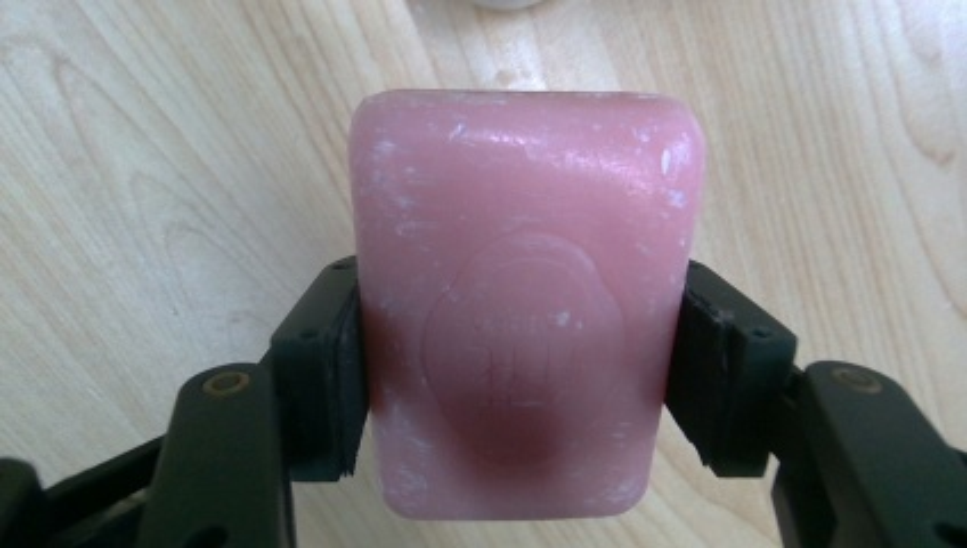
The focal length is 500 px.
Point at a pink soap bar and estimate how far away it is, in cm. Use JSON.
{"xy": [525, 190], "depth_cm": 6.3}
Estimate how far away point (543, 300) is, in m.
0.07
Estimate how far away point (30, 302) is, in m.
0.14
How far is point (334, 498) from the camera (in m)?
0.16
